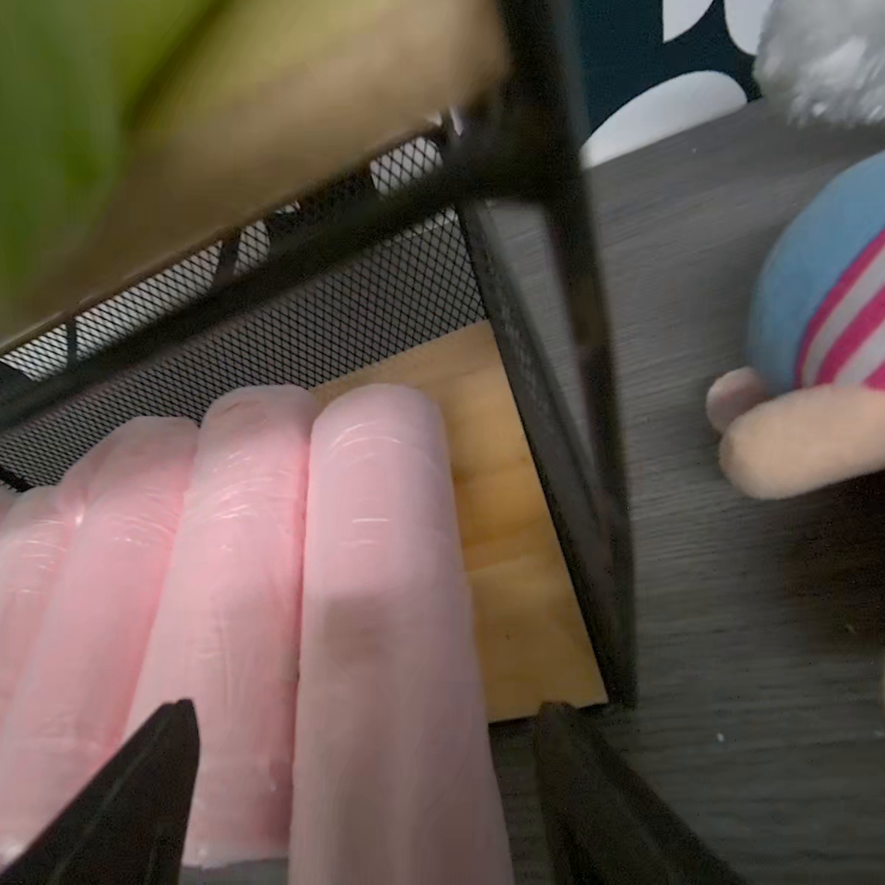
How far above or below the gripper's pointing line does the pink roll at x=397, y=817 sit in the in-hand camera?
I'd say 0.018 meters down.

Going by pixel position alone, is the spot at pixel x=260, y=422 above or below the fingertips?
The spot at pixel x=260, y=422 appears above the fingertips in the 2D image.

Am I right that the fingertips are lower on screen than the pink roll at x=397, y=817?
No.

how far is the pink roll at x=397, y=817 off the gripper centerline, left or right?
That's 0.004 meters to the right.

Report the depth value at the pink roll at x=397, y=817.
Maybe 0.099 meters.

